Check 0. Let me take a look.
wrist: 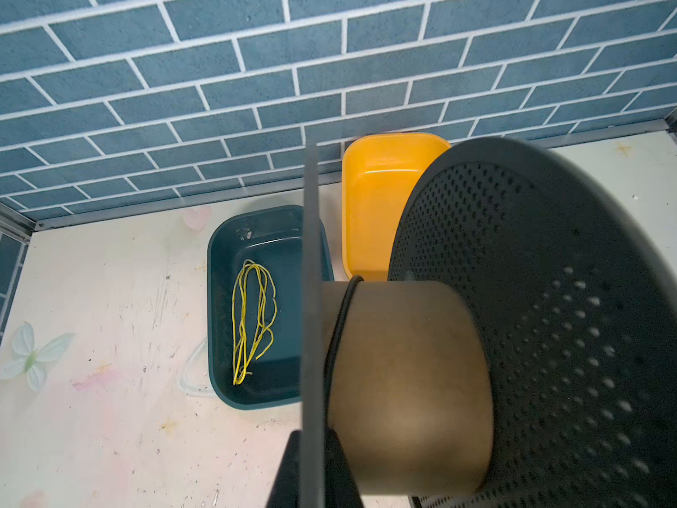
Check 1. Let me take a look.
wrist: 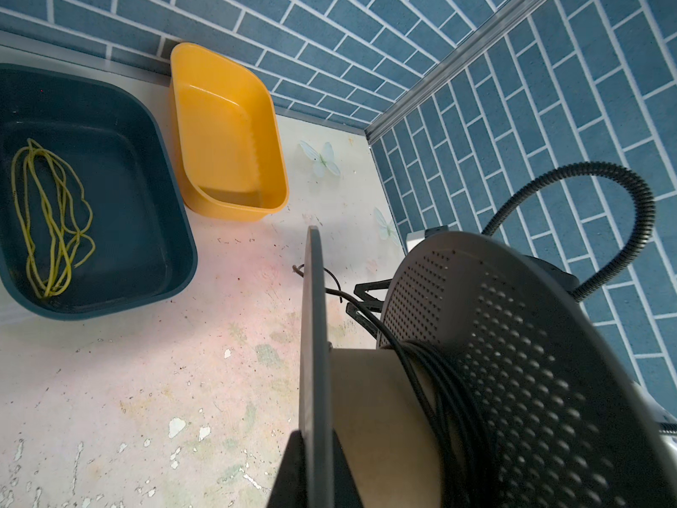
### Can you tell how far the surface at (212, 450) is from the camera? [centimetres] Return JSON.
{"result_cm": 32.8}

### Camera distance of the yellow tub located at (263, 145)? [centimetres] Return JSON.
{"result_cm": 51.2}

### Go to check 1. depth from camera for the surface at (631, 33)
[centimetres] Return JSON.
{"result_cm": 55.8}

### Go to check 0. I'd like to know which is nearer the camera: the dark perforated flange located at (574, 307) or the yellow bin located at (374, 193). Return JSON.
{"result": "dark perforated flange"}

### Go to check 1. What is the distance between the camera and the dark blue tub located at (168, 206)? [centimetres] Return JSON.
{"result_cm": 34.7}

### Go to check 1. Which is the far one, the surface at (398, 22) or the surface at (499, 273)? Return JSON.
{"result": "surface at (398, 22)"}

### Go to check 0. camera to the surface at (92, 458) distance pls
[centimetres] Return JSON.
{"result_cm": 33.0}

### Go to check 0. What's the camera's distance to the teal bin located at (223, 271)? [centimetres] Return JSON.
{"result_cm": 40.0}

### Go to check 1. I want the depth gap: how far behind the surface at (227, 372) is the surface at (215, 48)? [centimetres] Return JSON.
{"result_cm": 9.6}

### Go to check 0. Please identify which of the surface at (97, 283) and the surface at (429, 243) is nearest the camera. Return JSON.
{"result": "surface at (429, 243)"}

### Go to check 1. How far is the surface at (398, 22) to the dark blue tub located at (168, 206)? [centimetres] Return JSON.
{"result_cm": 51.7}

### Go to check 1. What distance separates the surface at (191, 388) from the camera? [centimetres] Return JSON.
{"result_cm": 33.4}

